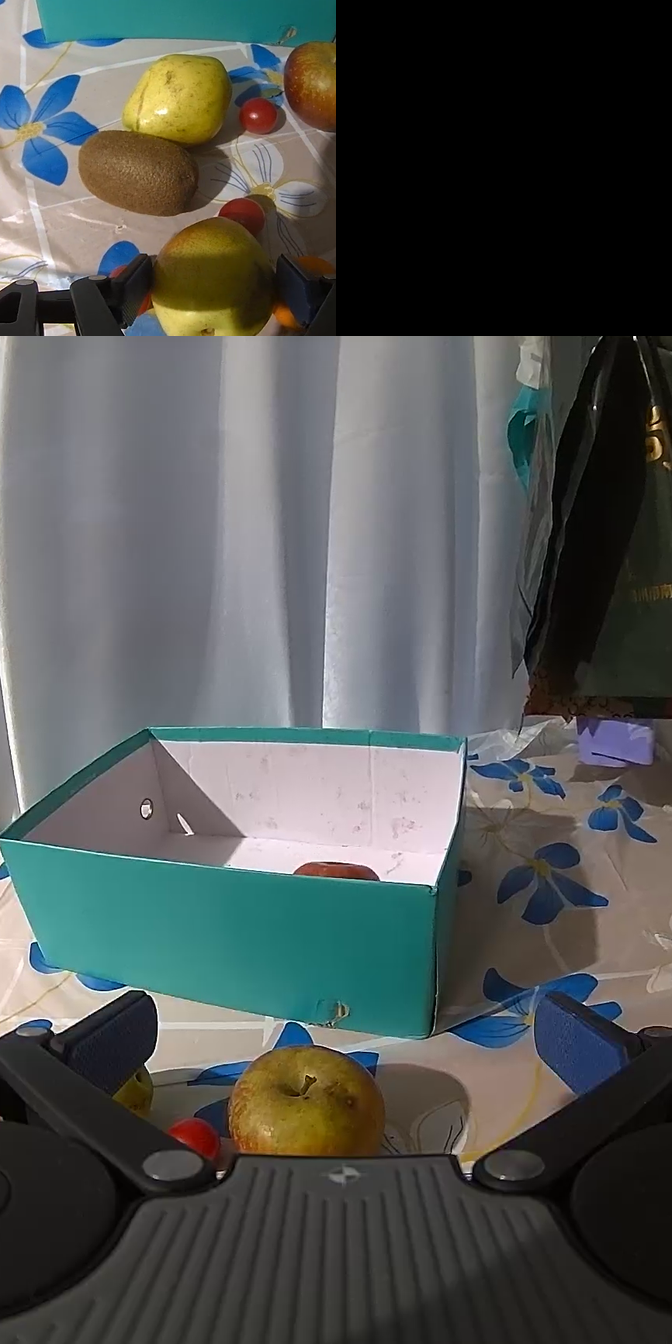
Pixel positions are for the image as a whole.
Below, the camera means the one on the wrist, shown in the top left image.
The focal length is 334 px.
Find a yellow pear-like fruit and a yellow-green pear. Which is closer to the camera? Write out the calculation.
Yellow pear-like fruit: at (178, 99), depth ≈ 18.6 cm
Yellow-green pear: at (212, 267), depth ≈ 12.3 cm
Depths: 12.3 < 18.6
Closer: yellow-green pear
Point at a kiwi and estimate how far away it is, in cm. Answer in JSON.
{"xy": [138, 173], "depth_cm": 17.1}
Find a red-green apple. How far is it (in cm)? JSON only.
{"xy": [327, 86], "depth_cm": 21.0}
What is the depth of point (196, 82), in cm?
18.8
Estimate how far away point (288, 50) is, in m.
0.30
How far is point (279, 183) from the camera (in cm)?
22.6
